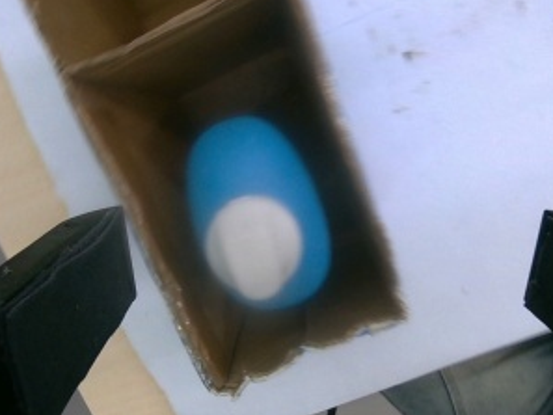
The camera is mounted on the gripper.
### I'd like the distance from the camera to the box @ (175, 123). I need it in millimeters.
About 279 mm.

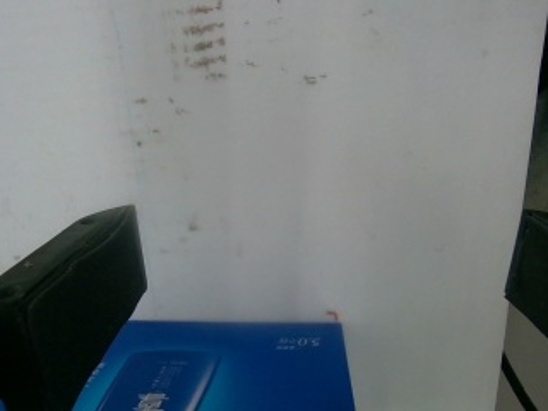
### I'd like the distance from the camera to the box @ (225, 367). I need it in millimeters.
About 260 mm.

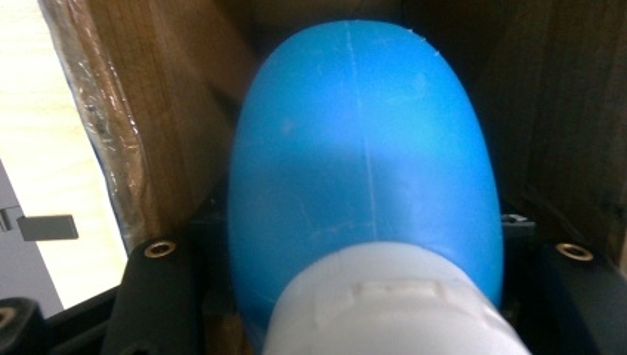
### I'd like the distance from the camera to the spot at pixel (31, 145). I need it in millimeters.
About 244 mm.

